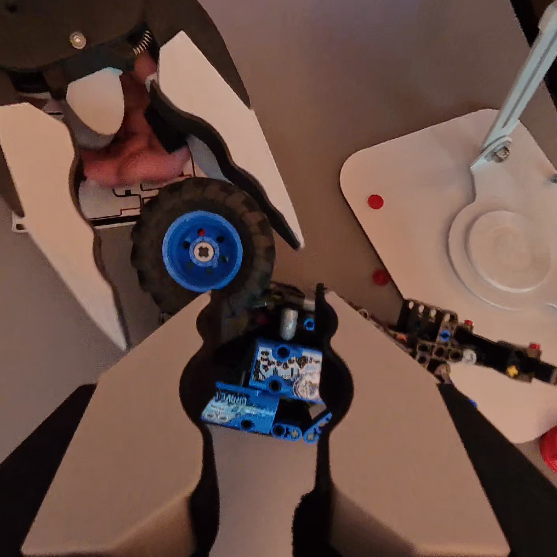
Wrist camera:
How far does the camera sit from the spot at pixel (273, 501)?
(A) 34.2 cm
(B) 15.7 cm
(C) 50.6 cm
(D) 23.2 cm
(D) 23.2 cm
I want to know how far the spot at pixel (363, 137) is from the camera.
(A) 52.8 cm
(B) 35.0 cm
(B) 35.0 cm
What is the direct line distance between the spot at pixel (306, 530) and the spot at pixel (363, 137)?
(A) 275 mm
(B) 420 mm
(A) 275 mm
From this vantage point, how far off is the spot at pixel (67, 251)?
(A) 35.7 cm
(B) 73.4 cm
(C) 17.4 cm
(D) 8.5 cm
(C) 17.4 cm
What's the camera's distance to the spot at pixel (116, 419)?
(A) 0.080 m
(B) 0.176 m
(A) 0.080 m
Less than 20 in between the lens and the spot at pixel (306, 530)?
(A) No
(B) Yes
(B) Yes
